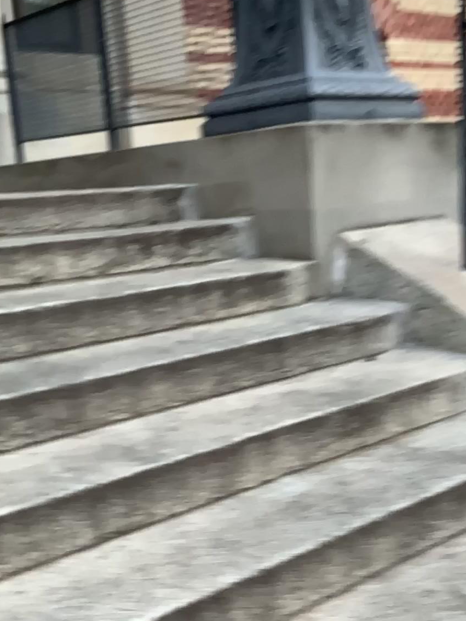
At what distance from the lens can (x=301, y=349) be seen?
2607mm

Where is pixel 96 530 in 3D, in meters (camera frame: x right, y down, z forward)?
(-0.28, 0.45, 1.79)

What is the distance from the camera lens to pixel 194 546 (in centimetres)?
177

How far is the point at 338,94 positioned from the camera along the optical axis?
324cm

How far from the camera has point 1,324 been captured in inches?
93.1

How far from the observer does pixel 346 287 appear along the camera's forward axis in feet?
9.80

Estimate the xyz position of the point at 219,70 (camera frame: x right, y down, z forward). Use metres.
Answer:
(-0.06, -1.04, 3.90)

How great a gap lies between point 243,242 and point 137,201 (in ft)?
1.37

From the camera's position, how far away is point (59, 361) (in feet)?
7.23

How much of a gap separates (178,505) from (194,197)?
1.70m

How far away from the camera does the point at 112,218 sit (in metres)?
3.08

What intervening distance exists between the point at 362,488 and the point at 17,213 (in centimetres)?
156

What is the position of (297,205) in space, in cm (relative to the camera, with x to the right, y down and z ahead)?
(22, -36, 303)

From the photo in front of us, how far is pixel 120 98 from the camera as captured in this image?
14.6 ft

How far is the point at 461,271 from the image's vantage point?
2985 mm
